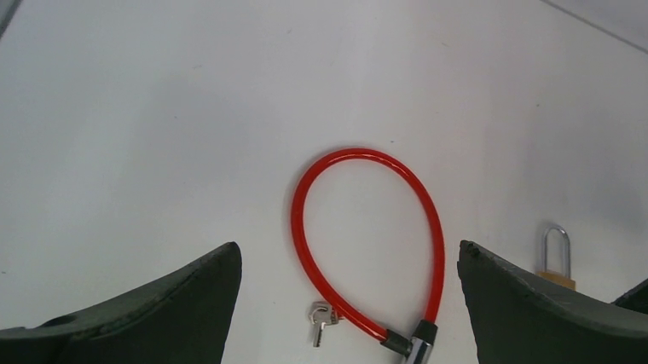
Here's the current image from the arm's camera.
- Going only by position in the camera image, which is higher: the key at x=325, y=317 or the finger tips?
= The finger tips.
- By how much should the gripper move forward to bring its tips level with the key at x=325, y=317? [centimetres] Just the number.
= 6.0
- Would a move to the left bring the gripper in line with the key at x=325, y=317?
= Yes.
